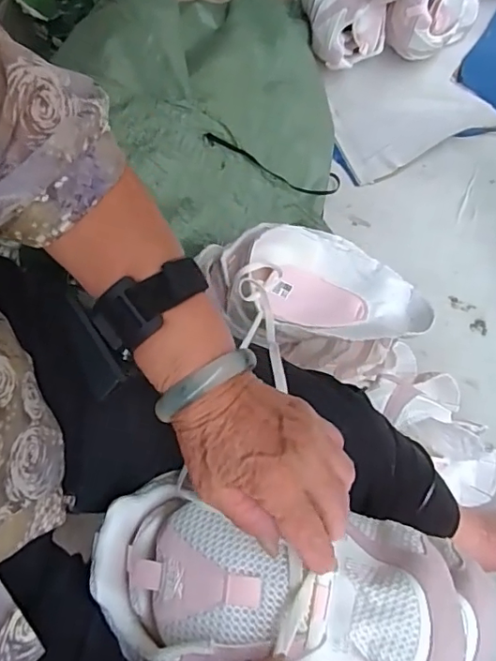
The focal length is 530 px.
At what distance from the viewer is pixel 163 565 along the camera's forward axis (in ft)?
1.124

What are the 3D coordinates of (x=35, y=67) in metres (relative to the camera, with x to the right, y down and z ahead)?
(-0.109, -0.136, 0.254)

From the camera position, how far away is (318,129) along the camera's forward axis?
873 mm

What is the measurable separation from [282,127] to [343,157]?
6.04 inches

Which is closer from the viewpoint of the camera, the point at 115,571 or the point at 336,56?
the point at 115,571

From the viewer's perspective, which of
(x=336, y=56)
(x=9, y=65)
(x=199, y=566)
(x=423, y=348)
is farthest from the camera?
(x=336, y=56)

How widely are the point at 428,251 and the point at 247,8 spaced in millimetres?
554

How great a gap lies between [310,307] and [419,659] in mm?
371

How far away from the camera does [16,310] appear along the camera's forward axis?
1.219 feet

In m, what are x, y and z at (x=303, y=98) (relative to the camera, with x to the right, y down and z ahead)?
(0.097, -0.411, 0.882)

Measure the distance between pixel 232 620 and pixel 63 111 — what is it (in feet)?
0.999

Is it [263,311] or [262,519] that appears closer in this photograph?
[262,519]

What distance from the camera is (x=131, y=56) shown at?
0.748 meters

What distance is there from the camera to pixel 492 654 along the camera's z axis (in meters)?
0.667

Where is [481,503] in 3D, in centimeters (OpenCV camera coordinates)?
(30.0, 21.5, 71.3)

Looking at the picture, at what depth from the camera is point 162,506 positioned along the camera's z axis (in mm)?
380

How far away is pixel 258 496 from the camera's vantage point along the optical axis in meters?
0.289

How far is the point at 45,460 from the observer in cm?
34.1

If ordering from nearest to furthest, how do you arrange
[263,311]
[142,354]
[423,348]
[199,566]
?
[142,354] < [199,566] < [263,311] < [423,348]

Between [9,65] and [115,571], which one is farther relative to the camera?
[115,571]

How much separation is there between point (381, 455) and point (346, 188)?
0.616m

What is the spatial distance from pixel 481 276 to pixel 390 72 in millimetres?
463

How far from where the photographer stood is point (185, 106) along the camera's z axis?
0.704 metres
